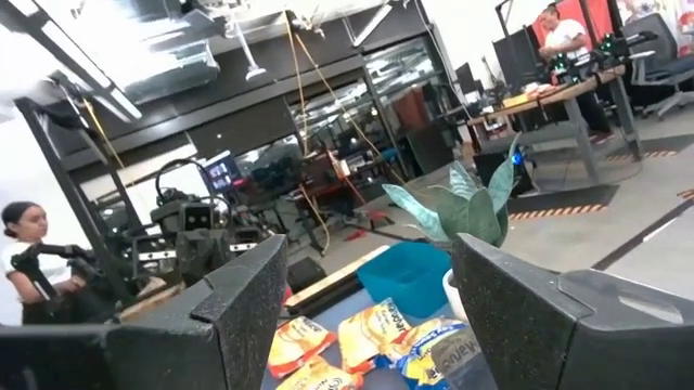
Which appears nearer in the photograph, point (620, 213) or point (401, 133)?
point (620, 213)

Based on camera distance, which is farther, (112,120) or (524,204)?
(112,120)

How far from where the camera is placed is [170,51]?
11.233 ft

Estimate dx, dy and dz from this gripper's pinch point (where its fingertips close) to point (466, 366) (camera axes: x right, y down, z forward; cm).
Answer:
(11.2, 15.7, 25.0)

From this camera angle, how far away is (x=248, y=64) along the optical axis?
12.624ft

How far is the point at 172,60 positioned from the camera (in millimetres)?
3449

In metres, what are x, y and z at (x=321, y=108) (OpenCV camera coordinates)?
(-0.282, -0.988, 4.099)

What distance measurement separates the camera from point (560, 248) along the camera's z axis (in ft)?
7.103

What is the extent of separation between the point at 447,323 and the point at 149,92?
3.862 m

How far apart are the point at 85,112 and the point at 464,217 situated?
3337 mm

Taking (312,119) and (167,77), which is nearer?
(167,77)

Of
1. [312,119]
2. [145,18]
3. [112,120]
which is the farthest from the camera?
[312,119]

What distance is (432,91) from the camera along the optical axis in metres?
4.168

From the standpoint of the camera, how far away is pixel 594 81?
2750 millimetres

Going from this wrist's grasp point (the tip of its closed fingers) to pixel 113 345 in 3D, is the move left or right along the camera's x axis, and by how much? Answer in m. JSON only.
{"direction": "left", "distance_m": 0.035}

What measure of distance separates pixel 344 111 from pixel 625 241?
299.6 cm

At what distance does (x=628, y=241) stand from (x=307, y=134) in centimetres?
301.7

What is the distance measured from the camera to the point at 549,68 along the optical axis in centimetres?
309.3

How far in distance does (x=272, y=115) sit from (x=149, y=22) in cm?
140.1

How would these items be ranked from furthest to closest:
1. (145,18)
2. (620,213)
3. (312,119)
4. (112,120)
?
(312,119) → (112,120) → (145,18) → (620,213)

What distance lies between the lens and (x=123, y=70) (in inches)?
127.39

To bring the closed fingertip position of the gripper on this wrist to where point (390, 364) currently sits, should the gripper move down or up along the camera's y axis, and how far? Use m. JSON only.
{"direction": "down", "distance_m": 0.195}

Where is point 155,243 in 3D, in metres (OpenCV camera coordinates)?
(-0.264, 0.068, 0.489)

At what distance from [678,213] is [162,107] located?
13.636ft

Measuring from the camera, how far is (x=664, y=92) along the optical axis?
147.00 inches

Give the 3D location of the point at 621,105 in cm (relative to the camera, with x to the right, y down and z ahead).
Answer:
(234.4, -75.5, 298.3)

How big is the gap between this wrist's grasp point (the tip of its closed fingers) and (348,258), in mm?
3359
